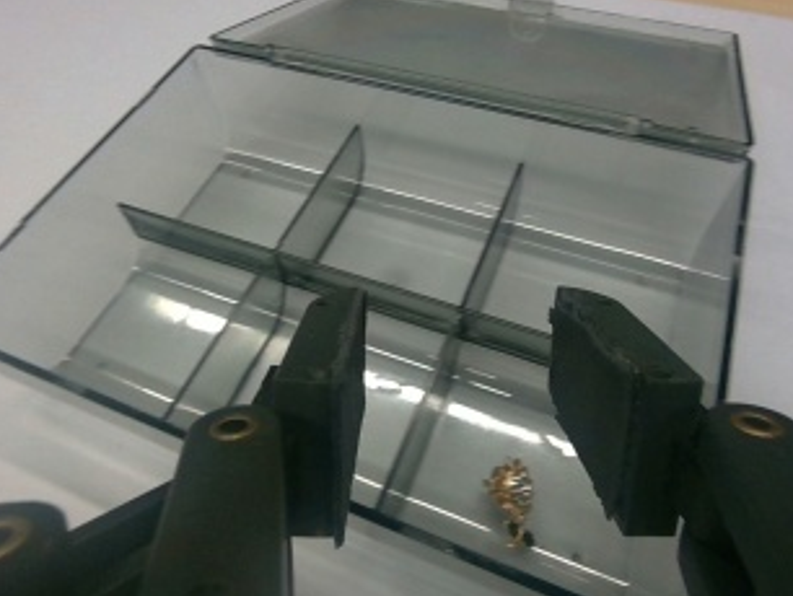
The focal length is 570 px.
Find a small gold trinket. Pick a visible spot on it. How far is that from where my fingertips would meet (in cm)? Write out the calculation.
Where the fingertips would meet: pixel (453, 333), depth ~ 11.2 cm
Small gold trinket: pixel (509, 488), depth ~ 14.6 cm
Ahead = object depth - fingertip depth = 14.6 - 11.2 = 3.4 cm
Right of the fingertips ~ 1.7 cm
Down from the fingertips ~ 4.2 cm
Distance = sqrt(ahead**2 + right**2 + down**2) = sqrt(3.4**2 + 1.7**2 + 4.2**2) = 5.7 cm
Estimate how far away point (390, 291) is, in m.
0.175
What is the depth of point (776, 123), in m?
0.226
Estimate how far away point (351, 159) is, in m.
0.198
